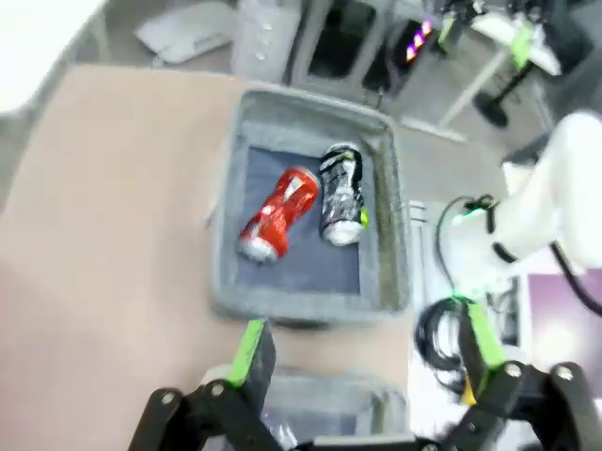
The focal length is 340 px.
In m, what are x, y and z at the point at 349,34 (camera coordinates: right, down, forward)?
(0.224, -0.905, 1.383)

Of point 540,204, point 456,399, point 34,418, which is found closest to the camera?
point 34,418

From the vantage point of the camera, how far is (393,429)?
0.32 metres

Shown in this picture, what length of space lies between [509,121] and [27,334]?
2962mm

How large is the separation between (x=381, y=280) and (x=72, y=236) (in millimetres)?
403

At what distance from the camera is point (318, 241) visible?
0.45m

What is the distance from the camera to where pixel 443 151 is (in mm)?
1860

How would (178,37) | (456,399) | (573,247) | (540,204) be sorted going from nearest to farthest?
(573,247) < (540,204) < (456,399) < (178,37)

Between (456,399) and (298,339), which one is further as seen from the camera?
(456,399)

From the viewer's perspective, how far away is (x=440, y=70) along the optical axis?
2114 millimetres

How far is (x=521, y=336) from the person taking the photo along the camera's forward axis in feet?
1.93

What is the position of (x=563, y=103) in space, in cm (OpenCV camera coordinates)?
(242.7, -117.1, 231.7)

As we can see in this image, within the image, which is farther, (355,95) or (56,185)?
(355,95)

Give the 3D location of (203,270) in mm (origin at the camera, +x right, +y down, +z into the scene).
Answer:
(-118, 48, 402)

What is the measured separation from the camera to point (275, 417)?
35.9cm

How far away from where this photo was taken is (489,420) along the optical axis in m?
0.07

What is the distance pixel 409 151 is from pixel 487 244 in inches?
52.97

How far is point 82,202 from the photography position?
1.260 feet

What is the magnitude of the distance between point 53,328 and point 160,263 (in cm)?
16.3

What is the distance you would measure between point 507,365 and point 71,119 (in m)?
0.57

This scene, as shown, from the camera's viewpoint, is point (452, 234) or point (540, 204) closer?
point (540, 204)

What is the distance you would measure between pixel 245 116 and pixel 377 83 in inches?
55.48

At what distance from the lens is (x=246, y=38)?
138.6 centimetres
